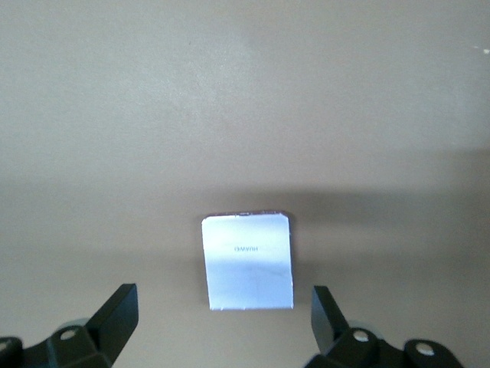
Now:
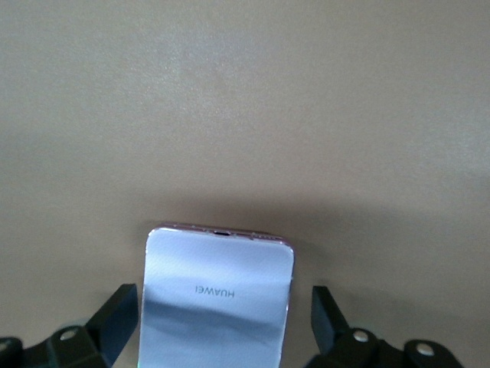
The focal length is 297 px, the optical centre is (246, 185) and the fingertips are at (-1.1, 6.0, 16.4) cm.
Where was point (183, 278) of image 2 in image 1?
[226, 244]
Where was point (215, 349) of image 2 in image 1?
[252, 283]
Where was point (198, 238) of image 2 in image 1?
[231, 219]
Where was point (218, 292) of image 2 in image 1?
[248, 249]
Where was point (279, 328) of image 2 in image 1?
[287, 264]
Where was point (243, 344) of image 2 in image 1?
[268, 277]
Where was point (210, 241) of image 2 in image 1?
[238, 220]
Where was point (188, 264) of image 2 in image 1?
[228, 235]
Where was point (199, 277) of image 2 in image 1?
[235, 242]
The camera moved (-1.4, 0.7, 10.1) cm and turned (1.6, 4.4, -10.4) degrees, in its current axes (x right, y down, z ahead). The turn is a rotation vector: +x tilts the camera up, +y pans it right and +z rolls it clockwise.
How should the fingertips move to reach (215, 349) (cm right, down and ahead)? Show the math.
Match in image 1: (252, 283)
Lens distortion: small
With the camera's turn undone = (252, 283) rotated by (-1.6, -4.4, 10.4) degrees = (210, 290)
Shift in y = 290 - 349 = -59 px
Pixels from centre = 290 - 185 = 105 px
Depth = (focal length · move down - pixels from centre · move ahead) / shift = (297 · 0.7 - 105 · 10.1) / (-59) = (207.9 - 1060.5) / (-59) = -852.6 / (-59) = 14.5 cm
Right of the camera = (x - centre x) · depth / focal length = (215 - 246) · 14.5 / 297 = -1.5 cm
Down from the camera = (y - centre y) · depth / focal length = (349 - 185) · 14.5 / 297 = 8.0 cm
From the fingertips = (right, down, depth) - fingertips = (-1.5, 8.0, 14.5) - (-1.1, 6.0, 16.4) = (-0.4, 2.0, -1.9) cm
Would closing now pinch that exact spot? no
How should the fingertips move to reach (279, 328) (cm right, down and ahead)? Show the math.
Match in image 1: (287, 264)
Lens distortion: small
With the camera's turn undone = (287, 264) rotated by (-1.6, -4.4, 10.4) degrees = (249, 277)
Shift in y = 277 - 328 = -51 px
Pixels from centre = 277 - 185 = 92 px
Depth = (focal length · move down - pixels from centre · move ahead) / shift = (297 · 0.7 - 92 · 10.1) / (-51) = (207.9 - 929.2) / (-51) = -721.3 / (-51) = 14.1 cm
Right of the camera = (x - centre x) · depth / focal length = (279 - 246) · 14.1 / 297 = 1.6 cm
Down from the camera = (y - centre y) · depth / focal length = (328 - 185) · 14.1 / 297 = 6.8 cm
From the fingertips = (right, down, depth) - fingertips = (1.6, 6.8, 14.1) - (-1.1, 6.0, 16.4) = (2.7, 0.8, -2.3) cm
Would closing now pinch that exact spot? maybe
